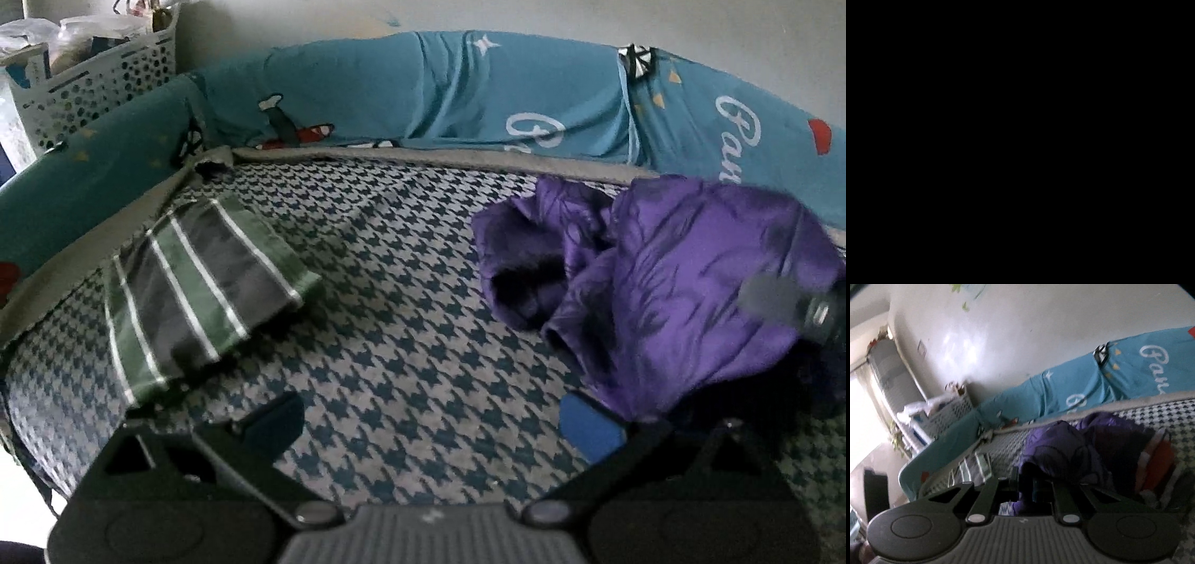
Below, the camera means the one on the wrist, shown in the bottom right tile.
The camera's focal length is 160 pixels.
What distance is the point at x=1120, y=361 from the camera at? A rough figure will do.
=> 35 centimeters.
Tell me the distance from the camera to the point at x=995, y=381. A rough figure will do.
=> 82 centimeters.
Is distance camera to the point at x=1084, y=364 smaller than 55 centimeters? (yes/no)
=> Yes.
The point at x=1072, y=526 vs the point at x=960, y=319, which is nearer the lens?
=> The point at x=1072, y=526.
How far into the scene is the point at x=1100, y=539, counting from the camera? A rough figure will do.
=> 4 centimeters.
